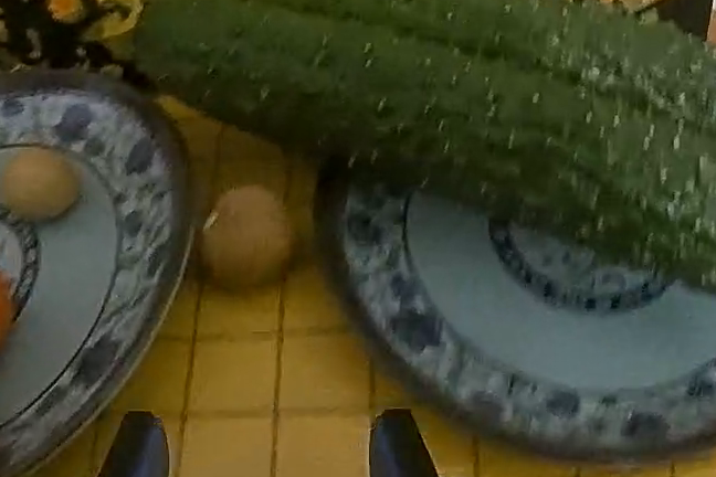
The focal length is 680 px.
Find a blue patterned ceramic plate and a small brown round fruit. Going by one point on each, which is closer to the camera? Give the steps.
Blue patterned ceramic plate: pixel (94, 277), depth ≈ 19.3 cm
Small brown round fruit: pixel (248, 233), depth ≈ 17.1 cm
Compare the depths: 17.1 < 19.3
Answer: small brown round fruit
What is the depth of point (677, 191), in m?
0.121
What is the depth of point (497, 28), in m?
0.161
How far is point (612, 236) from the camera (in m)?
0.132
